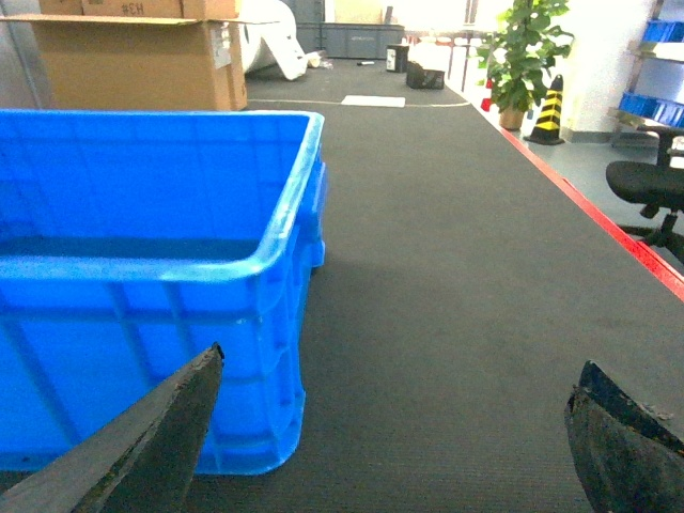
(1) Give me the range from the camera to the red border strip at (599, 219). Answer in centimetres. Digits only.
Solution: 66.4
(2) Give me the range from the camera to the spot at (485, 208). Answer in centimetres. Digits only.
Solution: 69.8
(3) Give me the range from the camera to the spot at (319, 338). Answer in centimetres. Digits only.
Solution: 40.8
(4) Give me the range from the camera to the spot at (457, 311). Answer in centimetres. Digits only.
Solution: 45.0
(5) Give me the range from the camera to the spot at (337, 466). Answer in centimetres. Digits only.
Solution: 29.5
(6) Give me the range from the camera to the spot at (277, 244). Answer in centimetres. Digits only.
Solution: 22.1
